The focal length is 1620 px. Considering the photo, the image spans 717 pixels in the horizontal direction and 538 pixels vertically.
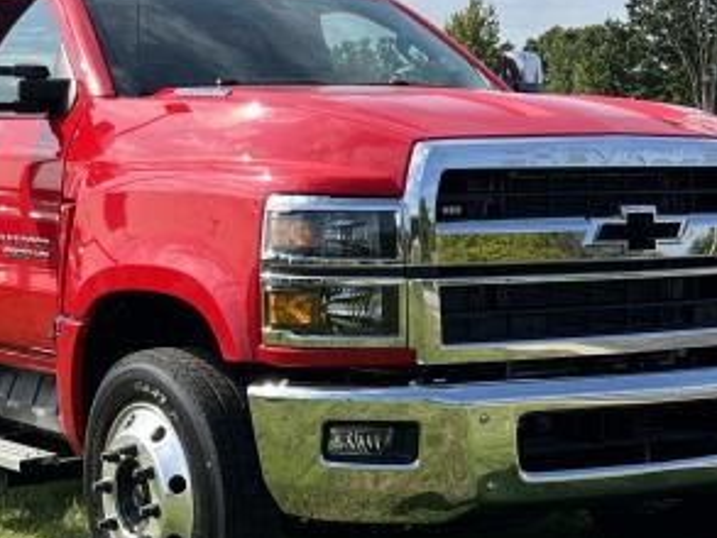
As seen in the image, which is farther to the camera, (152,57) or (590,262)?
(152,57)

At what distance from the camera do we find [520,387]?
14.3ft

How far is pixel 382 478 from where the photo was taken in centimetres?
430

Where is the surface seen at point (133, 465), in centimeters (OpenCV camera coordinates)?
(-67, 59, 483)

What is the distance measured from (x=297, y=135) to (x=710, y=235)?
50.3 inches

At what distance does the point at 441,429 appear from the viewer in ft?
13.9

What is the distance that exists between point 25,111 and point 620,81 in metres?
74.4

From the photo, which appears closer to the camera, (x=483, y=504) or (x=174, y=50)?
(x=483, y=504)

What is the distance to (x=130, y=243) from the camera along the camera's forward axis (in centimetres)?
491

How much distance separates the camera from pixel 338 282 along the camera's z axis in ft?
14.2

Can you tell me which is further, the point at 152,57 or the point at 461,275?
the point at 152,57

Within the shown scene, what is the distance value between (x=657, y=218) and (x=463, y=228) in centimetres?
66

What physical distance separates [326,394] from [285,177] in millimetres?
604

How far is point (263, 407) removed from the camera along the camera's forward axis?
4.37 m

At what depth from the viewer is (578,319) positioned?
461cm

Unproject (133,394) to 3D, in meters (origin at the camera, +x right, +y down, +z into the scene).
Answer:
(-0.67, 0.37, 4.79)

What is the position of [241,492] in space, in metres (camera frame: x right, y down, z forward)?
(-0.33, 0.62, 4.49)

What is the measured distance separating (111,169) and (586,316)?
61.2 inches

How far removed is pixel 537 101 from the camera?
501cm

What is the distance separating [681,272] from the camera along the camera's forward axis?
4.79 metres

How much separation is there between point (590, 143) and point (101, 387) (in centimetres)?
163
